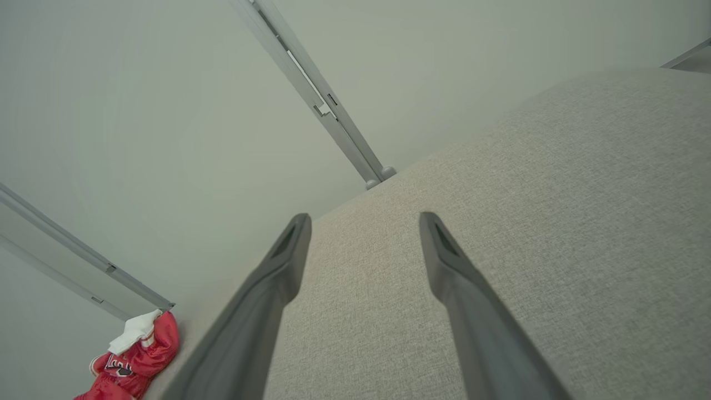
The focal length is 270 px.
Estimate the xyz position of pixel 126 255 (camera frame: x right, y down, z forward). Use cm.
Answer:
(-80.4, 19.9, 92.8)

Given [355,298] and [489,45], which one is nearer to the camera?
[355,298]

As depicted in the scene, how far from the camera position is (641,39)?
624mm

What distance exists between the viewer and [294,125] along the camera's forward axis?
2.342 ft

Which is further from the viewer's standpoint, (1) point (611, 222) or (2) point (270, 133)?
(2) point (270, 133)

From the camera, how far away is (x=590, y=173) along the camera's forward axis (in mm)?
237

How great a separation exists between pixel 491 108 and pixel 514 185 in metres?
0.515

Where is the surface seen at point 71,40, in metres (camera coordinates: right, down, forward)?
(-0.674, -0.373, 0.604)

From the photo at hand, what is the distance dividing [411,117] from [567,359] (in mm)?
639

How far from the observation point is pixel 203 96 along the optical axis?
67.4cm

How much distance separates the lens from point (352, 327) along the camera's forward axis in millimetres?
259

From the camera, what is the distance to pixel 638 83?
296 millimetres

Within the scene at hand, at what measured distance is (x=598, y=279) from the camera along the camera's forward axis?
175mm

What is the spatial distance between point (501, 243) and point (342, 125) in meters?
0.563

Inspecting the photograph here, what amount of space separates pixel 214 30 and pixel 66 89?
434mm

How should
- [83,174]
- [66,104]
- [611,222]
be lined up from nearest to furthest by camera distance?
[611,222], [66,104], [83,174]

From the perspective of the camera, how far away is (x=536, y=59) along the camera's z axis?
649 mm

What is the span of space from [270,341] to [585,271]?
0.211m

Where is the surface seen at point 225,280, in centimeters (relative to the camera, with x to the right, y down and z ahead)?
(-26.0, 16.3, 53.7)

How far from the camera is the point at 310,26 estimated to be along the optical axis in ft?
2.009

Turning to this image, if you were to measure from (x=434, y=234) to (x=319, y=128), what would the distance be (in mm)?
667

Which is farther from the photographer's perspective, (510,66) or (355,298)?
(510,66)

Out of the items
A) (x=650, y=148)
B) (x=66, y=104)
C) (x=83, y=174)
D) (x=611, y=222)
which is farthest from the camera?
(x=83, y=174)
